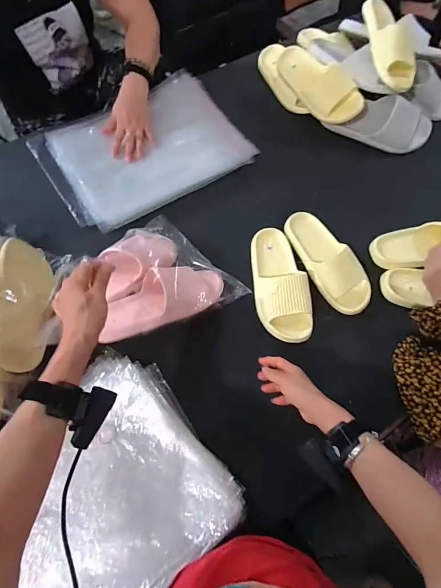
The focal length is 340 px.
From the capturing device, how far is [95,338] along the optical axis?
1.336ft

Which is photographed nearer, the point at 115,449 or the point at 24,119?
the point at 115,449

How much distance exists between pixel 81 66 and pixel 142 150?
0.36m

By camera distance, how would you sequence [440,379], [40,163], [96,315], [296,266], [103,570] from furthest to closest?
[40,163] → [296,266] → [440,379] → [103,570] → [96,315]

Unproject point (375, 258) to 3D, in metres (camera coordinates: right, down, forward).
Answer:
(0.329, -0.075, 0.726)

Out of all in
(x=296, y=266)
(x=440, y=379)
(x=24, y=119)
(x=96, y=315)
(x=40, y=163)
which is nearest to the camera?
(x=96, y=315)

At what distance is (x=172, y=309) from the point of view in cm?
57.4

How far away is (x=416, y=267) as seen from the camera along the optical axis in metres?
0.69

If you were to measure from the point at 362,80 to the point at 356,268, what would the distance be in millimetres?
467

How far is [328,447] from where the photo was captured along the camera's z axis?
0.46m

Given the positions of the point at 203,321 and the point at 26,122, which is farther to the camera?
the point at 26,122

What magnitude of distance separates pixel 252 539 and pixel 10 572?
31.0 centimetres

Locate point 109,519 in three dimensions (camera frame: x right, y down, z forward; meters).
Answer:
(-0.170, 0.345, 0.522)

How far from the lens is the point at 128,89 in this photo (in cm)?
79.4

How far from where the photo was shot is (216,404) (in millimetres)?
602

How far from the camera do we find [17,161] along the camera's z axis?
78.2 cm

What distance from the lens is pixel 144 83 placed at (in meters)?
0.80

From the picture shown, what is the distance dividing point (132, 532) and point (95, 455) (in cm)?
12.5

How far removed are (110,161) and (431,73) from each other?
83.5 centimetres

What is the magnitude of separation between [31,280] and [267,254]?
0.47 meters

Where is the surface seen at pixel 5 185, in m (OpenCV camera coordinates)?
(-0.477, -0.240, 0.755)

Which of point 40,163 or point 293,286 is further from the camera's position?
point 40,163

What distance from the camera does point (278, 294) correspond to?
65.3cm
